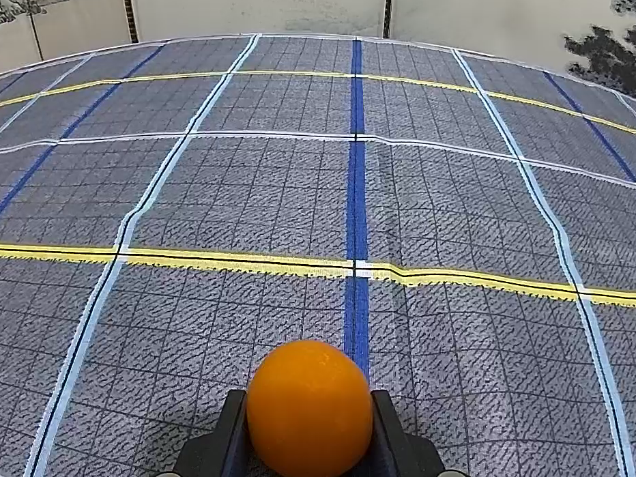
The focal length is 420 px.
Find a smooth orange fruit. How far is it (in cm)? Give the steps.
Position in the image: (310, 404)
Edge pixels: (246, 410), (371, 410)
Span in the image = 371 - 246 = 125 px
Actual span: about 3.1 cm
Distance = focal length * actual span / span in the image = 420 * 3.1 / 125 = 10.4 cm
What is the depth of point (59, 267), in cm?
16.9
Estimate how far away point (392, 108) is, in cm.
26.1
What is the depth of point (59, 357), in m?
0.140
